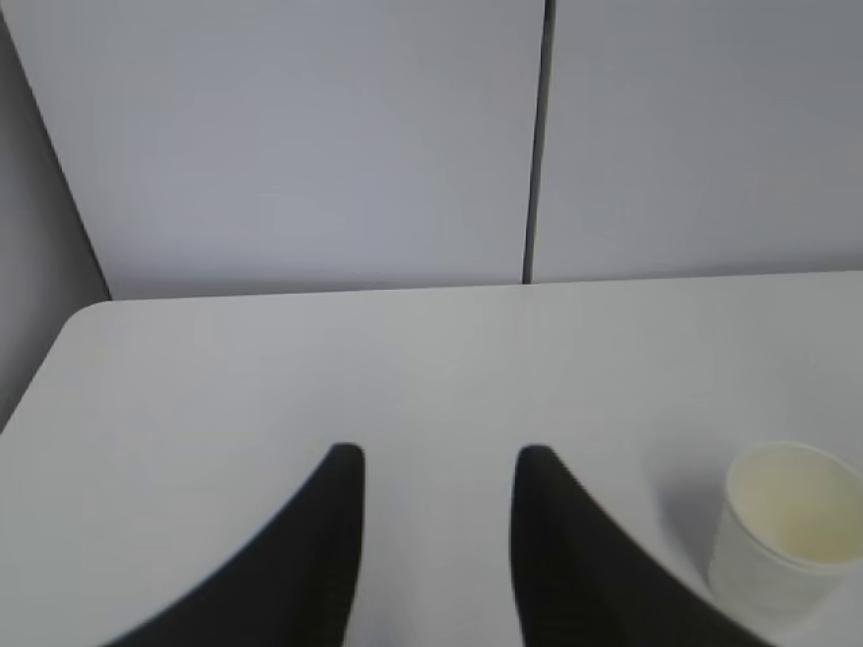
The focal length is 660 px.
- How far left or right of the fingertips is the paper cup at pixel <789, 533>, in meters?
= right: 0.186
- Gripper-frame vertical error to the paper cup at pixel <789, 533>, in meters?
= down: 0.167
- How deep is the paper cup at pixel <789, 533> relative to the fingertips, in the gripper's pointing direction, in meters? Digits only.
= 0.190
